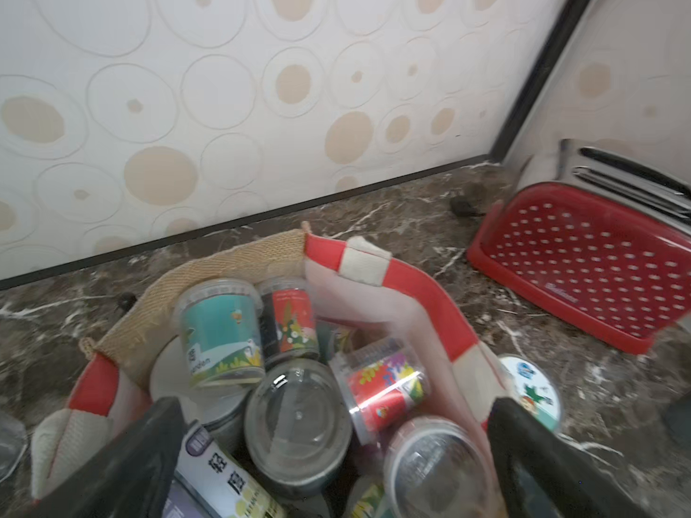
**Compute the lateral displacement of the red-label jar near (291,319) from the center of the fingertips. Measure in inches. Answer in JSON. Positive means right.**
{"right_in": -1.5}

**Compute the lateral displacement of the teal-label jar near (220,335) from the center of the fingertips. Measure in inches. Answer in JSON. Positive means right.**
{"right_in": -3.2}

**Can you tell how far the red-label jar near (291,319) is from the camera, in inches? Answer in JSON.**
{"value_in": 10.9}

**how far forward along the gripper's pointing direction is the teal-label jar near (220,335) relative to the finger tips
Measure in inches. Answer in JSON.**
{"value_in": 4.2}

